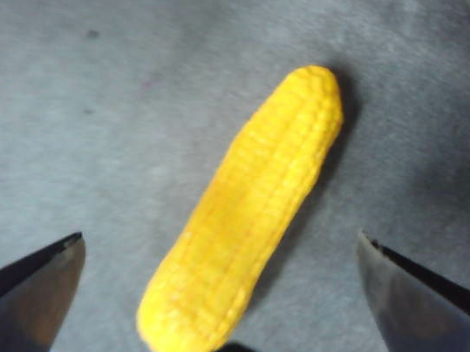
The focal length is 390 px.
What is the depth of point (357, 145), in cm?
17.9
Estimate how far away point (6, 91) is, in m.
0.224
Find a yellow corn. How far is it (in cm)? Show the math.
Location: (197, 295)
Edge pixels: (205, 190), (282, 235)
Size in the image = √((282 − 205)² + (235 − 190)²) = 89 px
Real size ≈ 3.7 cm
Distance from the camera = focal length × real size ÷ size in the image = 390 × 3.7 ÷ 89 = 16.2 cm
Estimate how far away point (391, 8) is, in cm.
17.7
